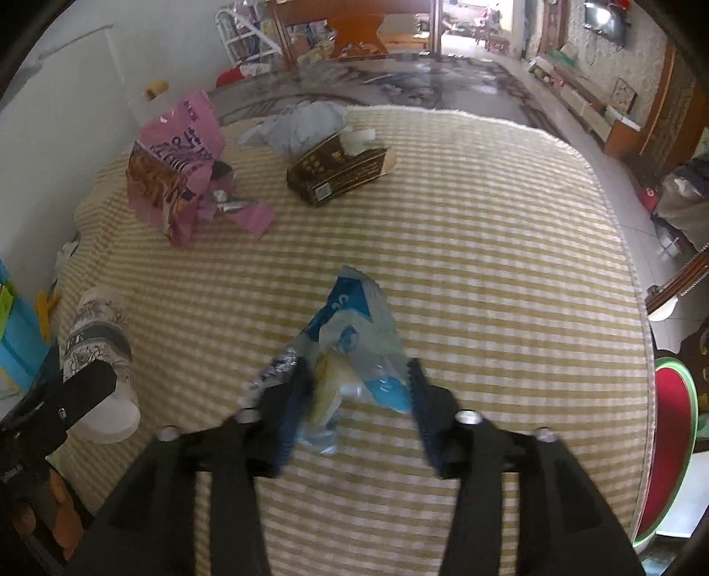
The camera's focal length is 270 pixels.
Does the surface at 337,239 lie beyond 50 cm of the camera? Return a boolean. false
If you measured straight from the surface at 406,193 to the surface at 337,239 with a ruler, what would you get in cm? ~6.8 cm
Tell me the distance from the viewpoint to the surface at 200,137. (in cm) ~14.8 cm
which is nearer, the surface at 340,528 or the surface at 353,98 the surface at 340,528
